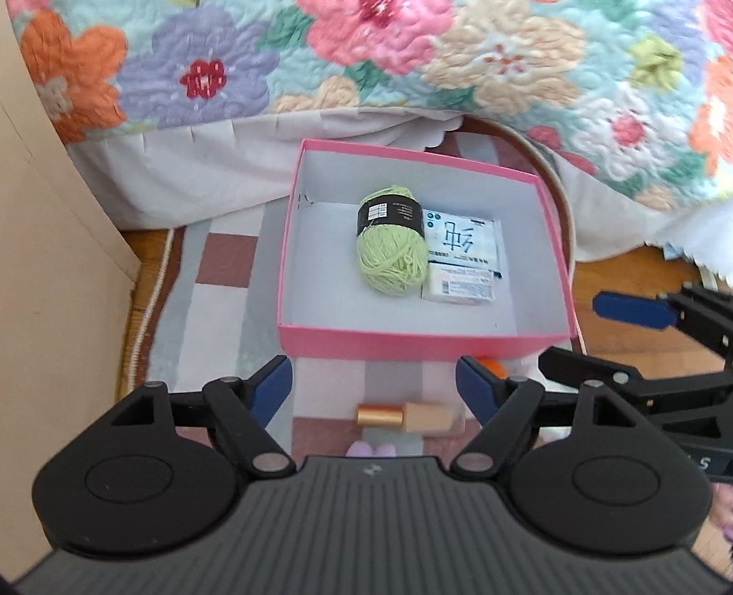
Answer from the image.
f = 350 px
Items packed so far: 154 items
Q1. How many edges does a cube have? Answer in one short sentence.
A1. A cube has 12 edges.

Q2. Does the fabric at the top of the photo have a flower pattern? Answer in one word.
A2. Yes

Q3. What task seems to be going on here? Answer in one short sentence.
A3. Small items seem to be getting gathered into an open box.

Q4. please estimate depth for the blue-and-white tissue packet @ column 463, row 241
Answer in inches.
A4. 16.6 inches

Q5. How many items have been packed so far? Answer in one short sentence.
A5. So far, 154 items have been packed.

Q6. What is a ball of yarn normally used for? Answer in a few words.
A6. Knitting or crocheting.

